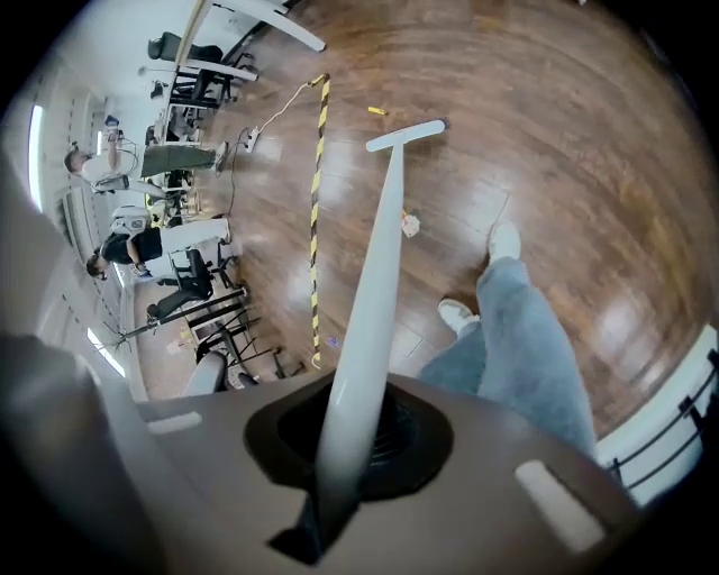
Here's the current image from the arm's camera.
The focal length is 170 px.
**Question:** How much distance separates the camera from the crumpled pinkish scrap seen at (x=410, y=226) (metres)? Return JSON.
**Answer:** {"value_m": 0.629}

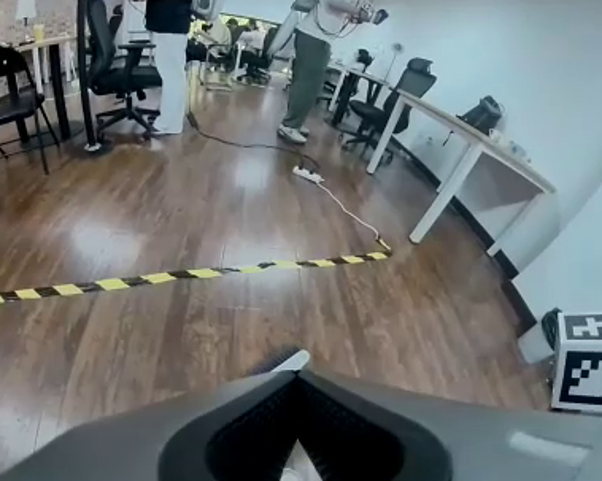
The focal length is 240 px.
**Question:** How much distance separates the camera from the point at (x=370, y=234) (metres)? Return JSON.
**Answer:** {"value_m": 1.419}

